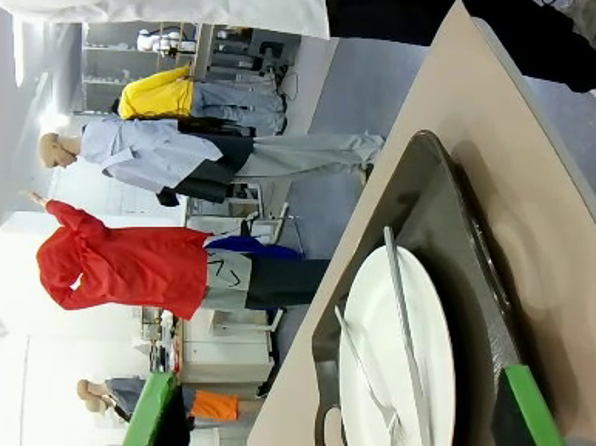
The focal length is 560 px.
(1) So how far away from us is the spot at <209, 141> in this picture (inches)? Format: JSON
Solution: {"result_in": 101.2}
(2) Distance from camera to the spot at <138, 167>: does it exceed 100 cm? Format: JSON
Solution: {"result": true}
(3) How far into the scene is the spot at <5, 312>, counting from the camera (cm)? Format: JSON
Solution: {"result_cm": 523.1}
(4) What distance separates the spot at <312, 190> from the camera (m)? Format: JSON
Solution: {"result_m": 3.839}
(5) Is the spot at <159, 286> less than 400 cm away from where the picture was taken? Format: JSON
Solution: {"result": true}
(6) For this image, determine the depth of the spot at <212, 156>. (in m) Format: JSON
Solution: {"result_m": 2.547}
